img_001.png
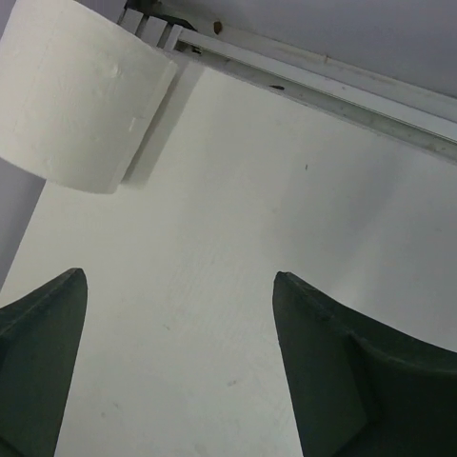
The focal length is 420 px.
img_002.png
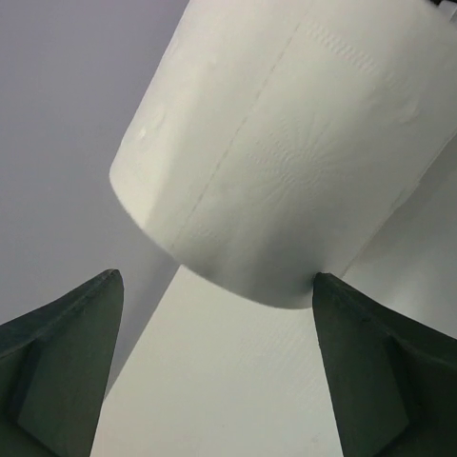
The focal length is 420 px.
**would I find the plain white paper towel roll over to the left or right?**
Right.

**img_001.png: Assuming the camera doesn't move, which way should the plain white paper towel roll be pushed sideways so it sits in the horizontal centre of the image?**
Right.

